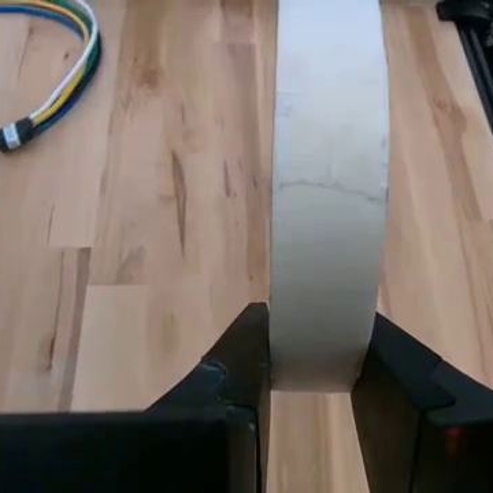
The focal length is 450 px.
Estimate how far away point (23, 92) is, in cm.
40.4
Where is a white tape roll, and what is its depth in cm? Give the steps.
Pixel: (332, 67)
Opposite edges: (272, 193), (386, 196)
Size in the image = sqrt((386 - 272)^2 + (196 - 193)^2) = 114 px
Physical size: about 1.8 cm
Distance = focal length * physical size / size in the image = 450 * 1.8 / 114 = 7.1 cm
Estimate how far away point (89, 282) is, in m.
0.33
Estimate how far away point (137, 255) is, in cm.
34.4
